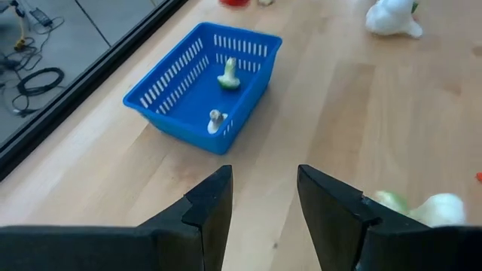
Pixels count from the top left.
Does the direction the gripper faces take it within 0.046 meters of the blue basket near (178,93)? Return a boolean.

false

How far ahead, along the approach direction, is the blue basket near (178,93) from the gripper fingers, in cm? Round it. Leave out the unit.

20

